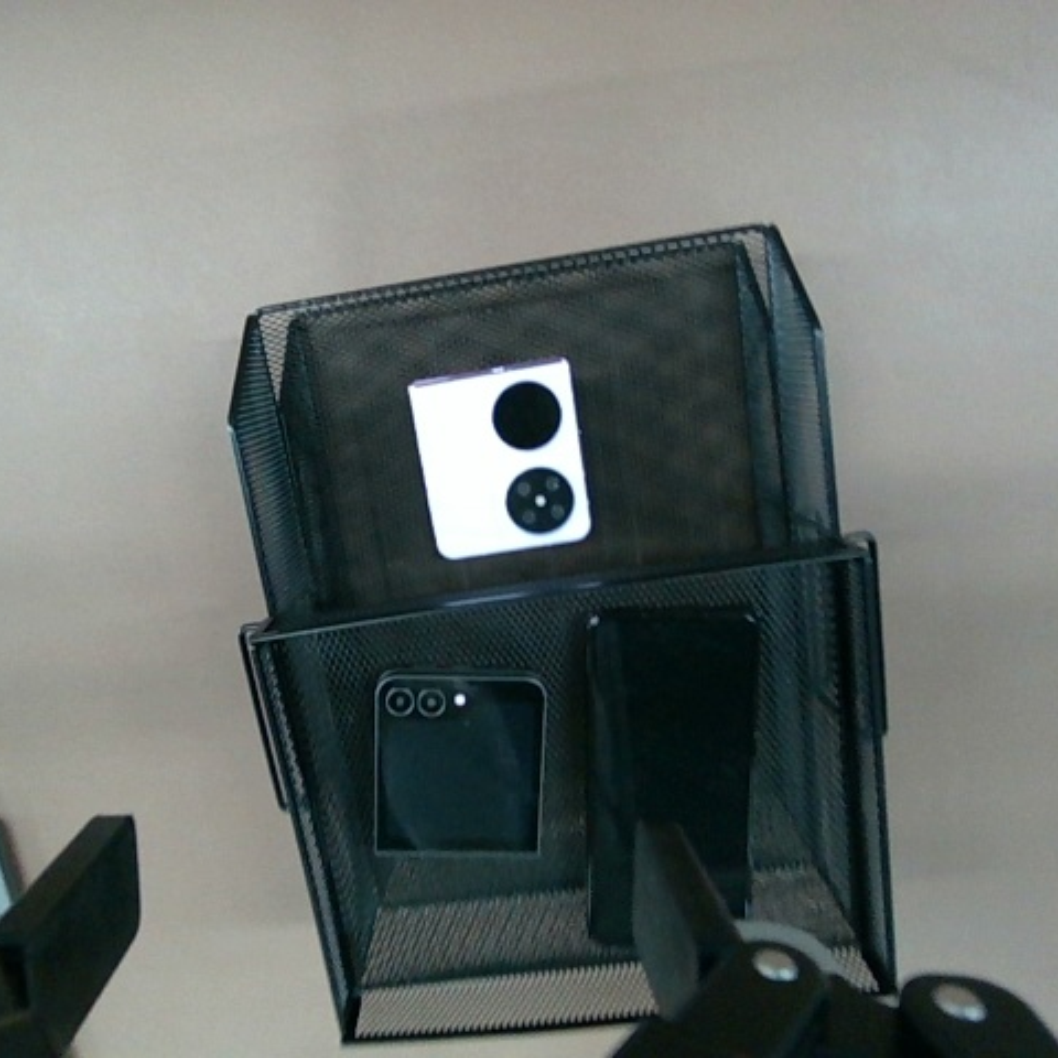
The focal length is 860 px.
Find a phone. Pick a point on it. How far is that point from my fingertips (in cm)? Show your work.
Where the fingertips would meet: pixel (394, 843), depth: about 16.4 cm
Phone: pixel (673, 673), depth: about 35.2 cm
Forward = object depth - fingertip depth = 35.2 - 16.4 = 18.8 cm
Right of the fingertips: about 10.3 cm
Down from the fingertips: about -0.2 cm
Straight-line distance = sqrt(forward^2 + right^2 + down^2) = sqrt(18.8^2 + 10.3^2 + (-0.2)^2) = 21.4 cm
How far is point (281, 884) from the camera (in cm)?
54.4
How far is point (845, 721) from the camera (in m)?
0.362
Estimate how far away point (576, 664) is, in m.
0.365
